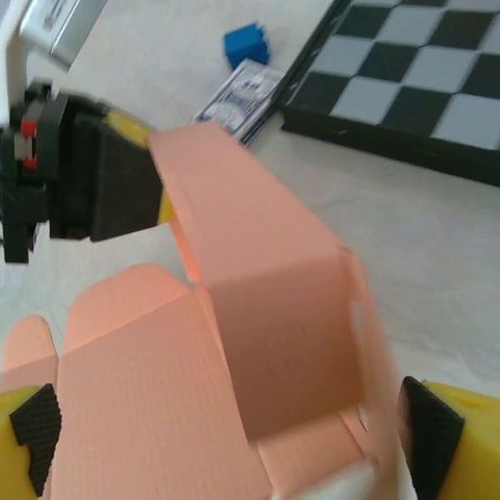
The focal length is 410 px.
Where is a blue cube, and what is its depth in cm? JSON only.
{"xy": [245, 42], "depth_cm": 41.5}
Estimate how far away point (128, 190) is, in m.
0.202
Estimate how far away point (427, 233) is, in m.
0.300
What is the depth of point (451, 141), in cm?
27.9
